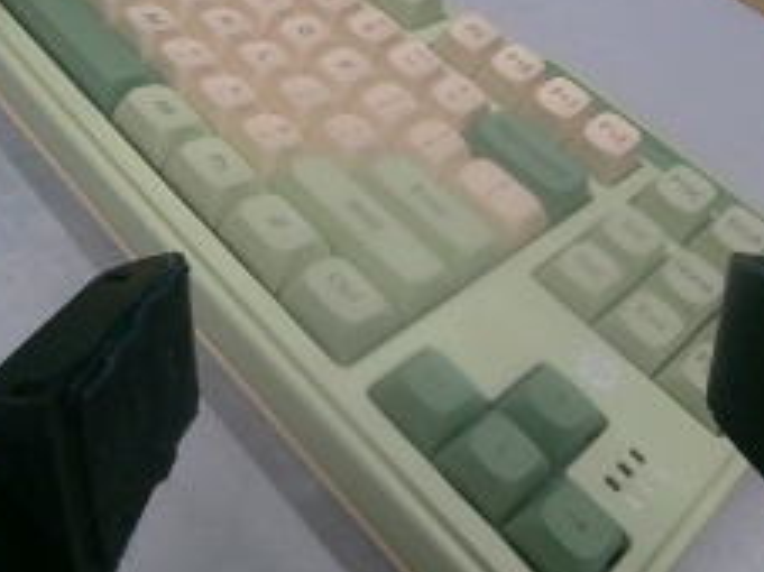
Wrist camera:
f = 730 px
Keeping the keyboard at column 459, row 243 where it is, which way must the green space bar at column 62, row 21 be moved to reach it, right or left?
Answer: right
Would a person carrying the green space bar at column 62, row 21 over to the Ctrl key at column 334, row 301 have to move it toward the right or the left side of the photo?
Answer: right
Is the Ctrl key at column 334, row 301 too wide to go between the gripper's fingers at their full opening of 9 millimetres?
Answer: Yes
Starting from the Ctrl key at column 334, row 301, which way in the image do you go to reach the green space bar at column 62, row 21: up or down?
Answer: up
To place the green space bar at column 62, row 21 at the keyboard at column 459, row 243, would a person move it down or up in the picture?
Answer: down
